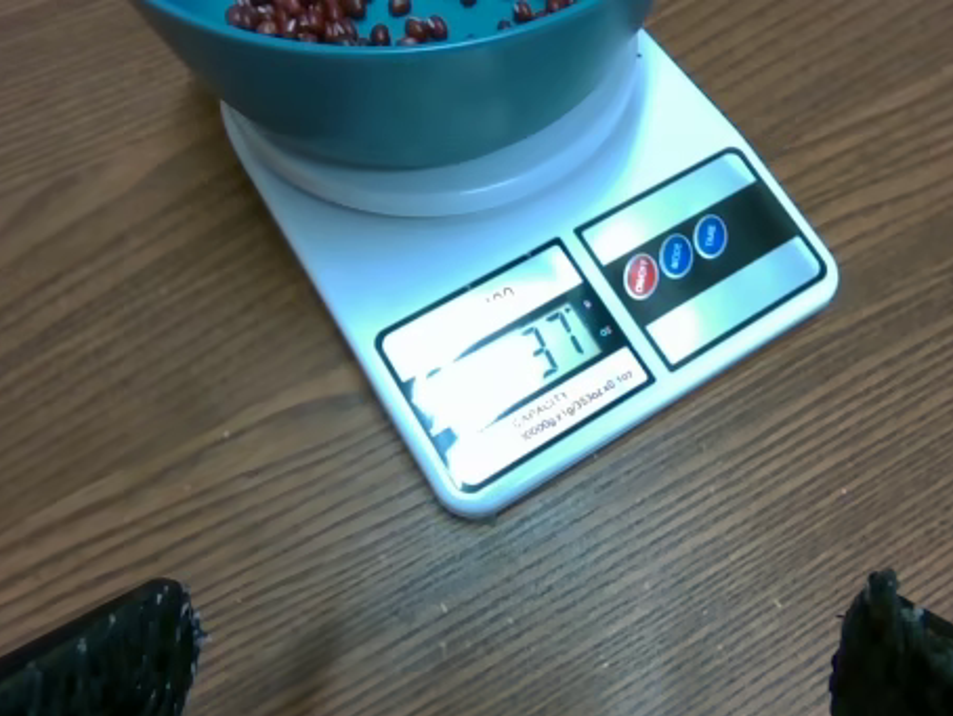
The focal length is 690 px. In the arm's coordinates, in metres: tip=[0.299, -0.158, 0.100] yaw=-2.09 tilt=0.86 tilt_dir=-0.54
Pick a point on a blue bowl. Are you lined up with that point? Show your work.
Blue bowl: pixel (422, 106)
Going straight down, the gripper lands at: (513, 646)
Offset right in the image ≈ -0.023 m
Offset up in the image ≈ 0.116 m
Image right, in the arm's axes = (cos(yaw), sin(yaw)) = (cos(-2.09), sin(-2.09)) = (-0.496, -0.868)
Image up, in the arm's axes = (-sin(yaw), cos(yaw)) = (0.868, -0.496)
Move = offset right * image right + offset up * image up = -0.023 * (-0.496, -0.868) + 0.116 * (0.868, -0.496) = (0.112, -0.038) m
Goal = tip + move = (0.299, -0.158) + (0.112, -0.038) = (0.411, -0.196) m
Distance to move = sqrt(0.112^2 + (-0.038)^2) = 0.118 m
Lined up (within 0.02 m)? 0.118 >= 0.02, so no
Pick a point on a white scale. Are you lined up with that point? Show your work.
White scale: pixel (557, 276)
Going straight down, the gripper lands at: (513, 646)
Offset right in the image ≈ 0.012 m
Offset up in the image ≈ 0.108 m
Image right, in the arm's axes = (cos(yaw), sin(yaw)) = (cos(-2.09), sin(-2.09)) = (-0.496, -0.868)
Image up, in the arm's axes = (-sin(yaw), cos(yaw)) = (0.868, -0.496)
Move = offset right * image right + offset up * image up = 0.012 * (-0.496, -0.868) + 0.108 * (0.868, -0.496) = (0.088, -0.064) m
Goal = tip + move = (0.299, -0.158) + (0.088, -0.064) = (0.387, -0.222) m
Distance to move = sqrt(0.088^2 + (-0.064)^2) = 0.109 m
Lined up (within 0.02 m)? 0.109 >= 0.02, so no
